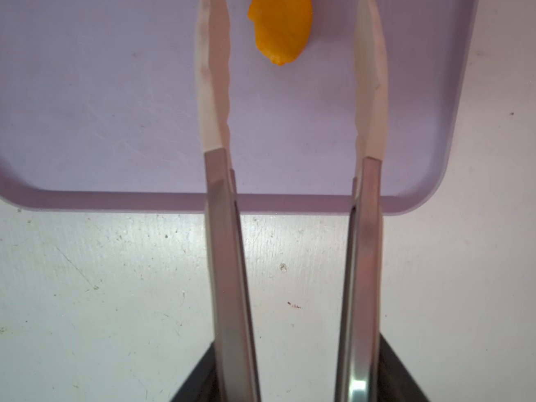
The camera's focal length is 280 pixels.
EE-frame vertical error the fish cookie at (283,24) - 95 millimetres up.
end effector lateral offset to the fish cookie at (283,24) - 12 millimetres left.
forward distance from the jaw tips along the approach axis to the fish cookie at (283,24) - 109 millimetres.
